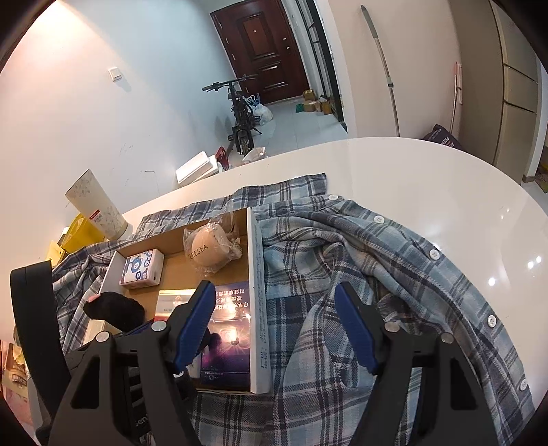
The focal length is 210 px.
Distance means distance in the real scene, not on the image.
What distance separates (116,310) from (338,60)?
1594 mm

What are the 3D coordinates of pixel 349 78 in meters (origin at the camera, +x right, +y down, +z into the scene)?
(0.463, -0.906, 0.970)

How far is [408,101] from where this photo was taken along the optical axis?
3.198ft

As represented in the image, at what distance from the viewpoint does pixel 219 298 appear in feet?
0.611

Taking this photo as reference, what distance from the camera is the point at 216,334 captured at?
0.162m

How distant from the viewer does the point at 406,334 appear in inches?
2.55

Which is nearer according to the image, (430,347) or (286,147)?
(430,347)

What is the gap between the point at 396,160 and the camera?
0.943 ft

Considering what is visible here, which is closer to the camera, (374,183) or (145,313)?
(145,313)

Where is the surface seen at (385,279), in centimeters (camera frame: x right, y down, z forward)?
(9.2, 4.1, 15.2)

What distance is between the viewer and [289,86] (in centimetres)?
318.6

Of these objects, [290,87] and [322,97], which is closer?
[322,97]

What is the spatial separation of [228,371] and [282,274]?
108 mm

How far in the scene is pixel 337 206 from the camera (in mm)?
249

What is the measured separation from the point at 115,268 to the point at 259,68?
3.964 meters

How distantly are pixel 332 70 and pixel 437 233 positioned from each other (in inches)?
90.98

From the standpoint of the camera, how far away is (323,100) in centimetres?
231.2

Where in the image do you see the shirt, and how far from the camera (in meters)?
[377, 274], 0.158 meters
